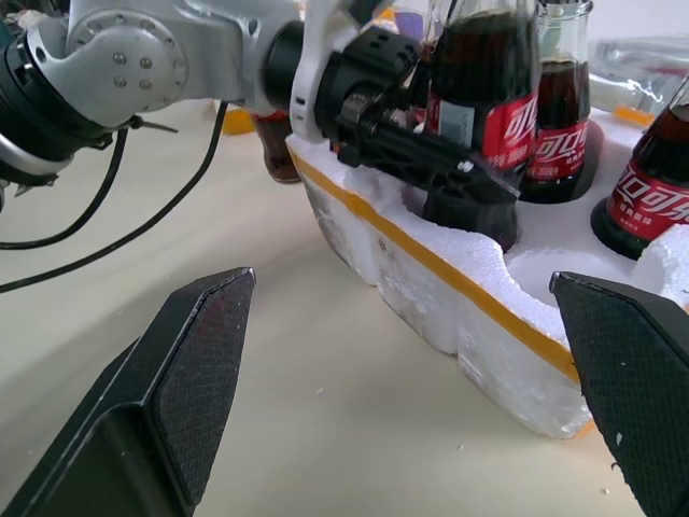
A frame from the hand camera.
(1) I want to know how far the spot at pixel (398, 221) is from the camera.
[1] 0.14 metres [2] 0.23 metres
Solution: [2] 0.23 metres
(2) Measured from the camera, is the spot at pixel (160, 343) farther than the spot at pixel (311, 28)?
[1] Yes [2] No
Solution: [2] No
(3) If I'm looking through this camera, how far away is the spot at pixel (560, 280)?
[1] 0.07 metres [2] 0.10 metres
Solution: [2] 0.10 metres
(4) Depth to the spot at pixel (423, 177), please.
[1] 0.21 metres [2] 0.12 metres [3] 0.68 metres [4] 0.38 metres
Solution: [1] 0.21 metres
